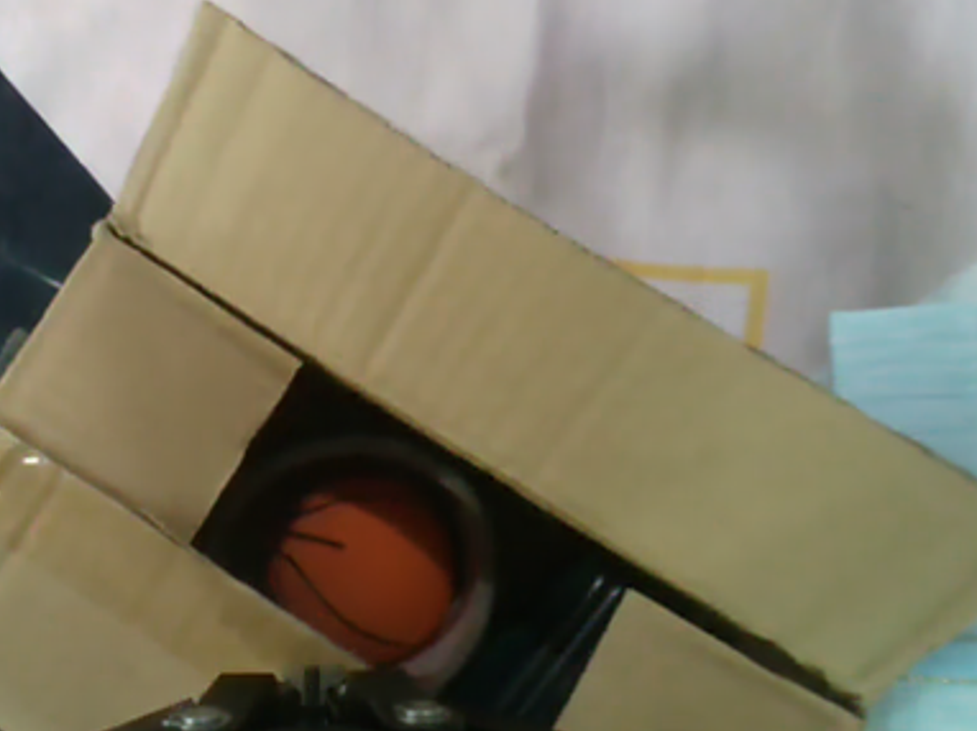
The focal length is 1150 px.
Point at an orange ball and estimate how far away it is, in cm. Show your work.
Location: (364, 563)
Opposite edges: (297, 515), (448, 616)
Size in the image = √((448 - 297)² + (616 - 515)²) = 182 px
Physical size ≈ 5.4 cm
Depth = focal length × physical size / size in the image = 1150 × 5.4 / 182 = 34.1 cm
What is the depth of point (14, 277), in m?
0.41
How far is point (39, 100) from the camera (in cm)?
40.9
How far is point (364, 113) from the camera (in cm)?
23.6
